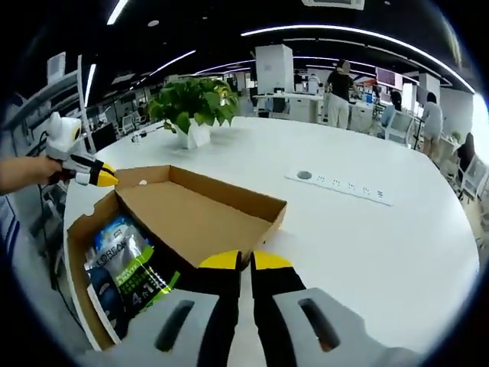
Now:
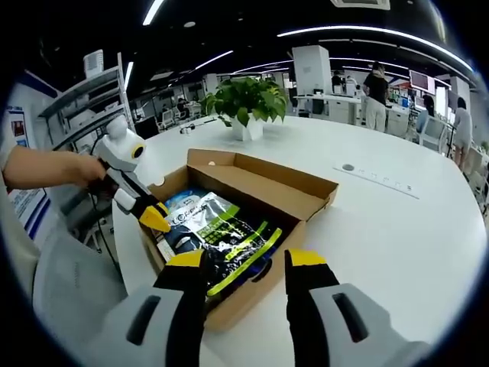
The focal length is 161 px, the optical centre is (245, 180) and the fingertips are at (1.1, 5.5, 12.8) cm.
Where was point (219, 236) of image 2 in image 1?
[133, 286]
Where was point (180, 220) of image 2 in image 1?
[103, 261]
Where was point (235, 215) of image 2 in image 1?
[149, 260]
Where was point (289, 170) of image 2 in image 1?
[229, 186]
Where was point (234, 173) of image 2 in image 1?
[167, 192]
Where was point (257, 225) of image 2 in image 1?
[168, 277]
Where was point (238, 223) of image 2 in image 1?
[151, 272]
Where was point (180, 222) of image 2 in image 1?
[103, 263]
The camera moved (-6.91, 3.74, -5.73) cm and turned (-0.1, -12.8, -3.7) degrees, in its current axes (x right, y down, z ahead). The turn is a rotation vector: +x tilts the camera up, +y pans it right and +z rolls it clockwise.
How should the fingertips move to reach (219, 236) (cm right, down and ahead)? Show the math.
In image 1: (133, 286)
Lens distortion: too large to triangulate
Estimated depth ≈ 20.0 cm
Right of the camera ≈ -3.4 cm
Down from the camera ≈ 7.2 cm
From the fingertips = (right, down, depth) − fingertips = (-3.4, 7.2, 20.0) − (1.1, 5.5, 12.8) = (-4.5, 1.7, 7.2) cm
Between the fingers? no
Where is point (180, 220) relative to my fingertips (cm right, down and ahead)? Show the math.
In image 1: (103, 261)
Lens distortion: too large to triangulate
Estimated depth ≈ 23.7 cm
Right of the camera ≈ -10.3 cm
Down from the camera ≈ 6.3 cm
From the fingertips = (right, down, depth) − fingertips = (-10.3, 6.3, 23.7) − (1.1, 5.5, 12.8) = (-11.4, 0.8, 10.9) cm
Between the fingers? no
